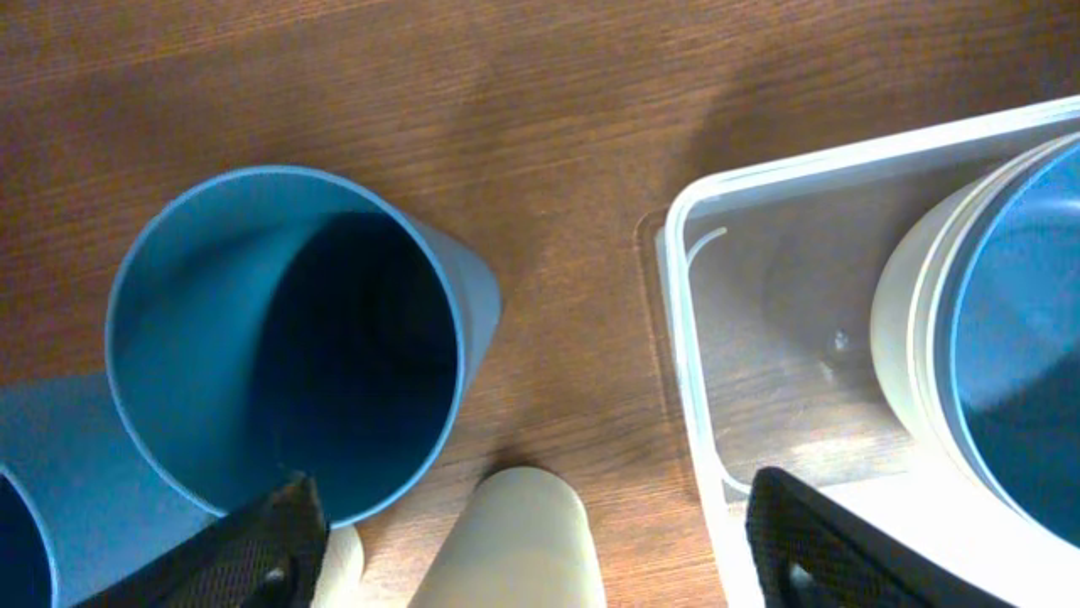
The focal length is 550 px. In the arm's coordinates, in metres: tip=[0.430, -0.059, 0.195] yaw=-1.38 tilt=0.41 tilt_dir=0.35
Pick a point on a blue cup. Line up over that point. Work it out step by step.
Blue cup: at (289, 340)
Going straight down, the gripper lands at: (564, 349)
Gap right in the picture ≈ -0.106 m
Gap up in the picture ≈ 0.012 m
Picture right, in the arm's axes = (cos(yaw), sin(yaw)) = (cos(-1.38), sin(-1.38)) = (0.190, -0.982)
Picture up, in the arm's axes = (-sin(yaw), cos(yaw)) = (0.982, 0.190)
Move = gap right · picture right + gap up · picture up = -0.106 · (0.190, -0.982) + 0.012 · (0.982, 0.190) = (-0.008, 0.106) m
Target = tip + move = (0.430, -0.059) + (-0.008, 0.106) = (0.422, 0.047) m
Distance to move = √((-0.008)² + 0.106²) = 0.106 m
Lined up before the move (within 0.02 m)? 0.106 ≥ 0.02, so no
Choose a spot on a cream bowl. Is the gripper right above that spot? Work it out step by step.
Cream bowl: at (903, 321)
Going straight down, the gripper lands at: (564, 349)
Gap right in the picture ≈ 0.142 m
Gap up in the picture ≈ 0.023 m
Picture right, in the arm's axes = (cos(yaw), sin(yaw)) = (cos(-1.38), sin(-1.38)) = (0.190, -0.982)
Picture up, in the arm's axes = (-sin(yaw), cos(yaw)) = (0.982, 0.190)
Move = gap right · picture right + gap up · picture up = 0.142 · (0.190, -0.982) + 0.023 · (0.982, 0.190) = (0.050, -0.135) m
Target = tip + move = (0.430, -0.059) + (0.050, -0.135) = (0.480, -0.194) m
Distance to move = √(0.050² + (-0.135)²) = 0.144 m
Lined up (within 0.02 m)? 0.144 ≥ 0.02, so no
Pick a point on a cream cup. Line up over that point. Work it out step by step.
Cream cup: at (515, 549)
Going straight down, the gripper lands at: (564, 349)
Gap right in the picture ≈ -0.014 m
Gap up in the picture ≈ -0.061 m
Picture right, in the arm's axes = (cos(yaw), sin(yaw)) = (cos(-1.38), sin(-1.38)) = (0.190, -0.982)
Picture up, in the arm's axes = (-sin(yaw), cos(yaw)) = (0.982, 0.190)
Move = gap right · picture right + gap up · picture up = -0.014 · (0.190, -0.982) + (-0.061) · (0.982, 0.190) = (-0.063, 0.002) m
Target = tip + move = (0.430, -0.059) + (-0.063, 0.002) = (0.367, -0.057) m
Distance to move = √((-0.063)² + 0.002²) = 0.063 m
Lined up before the move (within 0.02 m)? 0.063 ≥ 0.02, so no
